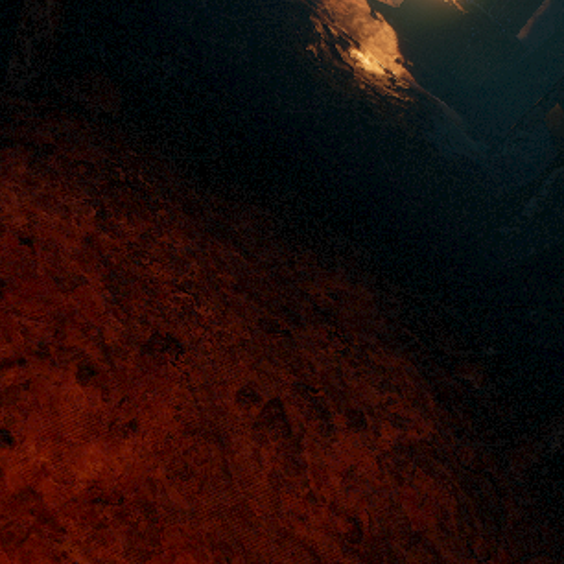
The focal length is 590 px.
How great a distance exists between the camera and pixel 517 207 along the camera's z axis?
705 cm

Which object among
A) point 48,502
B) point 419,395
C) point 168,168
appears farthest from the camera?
point 168,168

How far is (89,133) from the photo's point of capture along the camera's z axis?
380cm

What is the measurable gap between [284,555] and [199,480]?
1.73 ft

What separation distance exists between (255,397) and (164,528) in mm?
971

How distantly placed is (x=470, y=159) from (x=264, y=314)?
6081mm

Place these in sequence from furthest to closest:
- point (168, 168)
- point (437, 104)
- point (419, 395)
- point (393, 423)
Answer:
point (437, 104) > point (168, 168) > point (419, 395) > point (393, 423)

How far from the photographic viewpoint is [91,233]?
128 inches

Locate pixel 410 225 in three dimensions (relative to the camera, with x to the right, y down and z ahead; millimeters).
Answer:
(1184, -480, 5986)

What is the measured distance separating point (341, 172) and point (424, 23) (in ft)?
22.8

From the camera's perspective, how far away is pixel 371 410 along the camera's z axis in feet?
11.4

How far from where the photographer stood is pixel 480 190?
26.3 ft

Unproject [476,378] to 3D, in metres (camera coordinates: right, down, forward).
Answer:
(1.33, 0.70, 4.24)

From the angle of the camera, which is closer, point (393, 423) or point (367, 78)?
point (393, 423)

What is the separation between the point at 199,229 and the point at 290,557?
2.16 metres

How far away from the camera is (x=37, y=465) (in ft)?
7.24

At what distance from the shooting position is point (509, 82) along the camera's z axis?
40.0 ft

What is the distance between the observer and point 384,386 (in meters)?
3.67

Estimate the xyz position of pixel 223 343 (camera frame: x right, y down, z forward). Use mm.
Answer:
(-337, 362, 3302)

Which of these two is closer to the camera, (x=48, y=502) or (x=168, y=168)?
(x=48, y=502)

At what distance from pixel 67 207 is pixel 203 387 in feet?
4.15

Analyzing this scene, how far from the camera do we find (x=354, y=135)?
7.03 meters

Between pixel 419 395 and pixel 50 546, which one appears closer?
pixel 50 546
